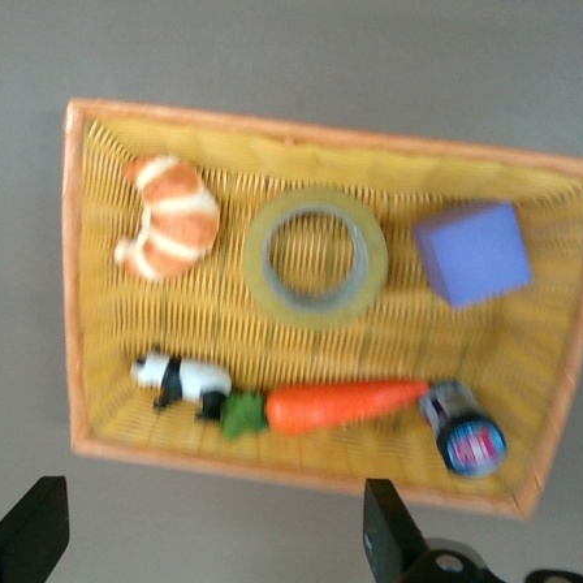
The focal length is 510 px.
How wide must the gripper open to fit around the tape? 0.108 metres
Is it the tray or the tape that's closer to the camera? the tray
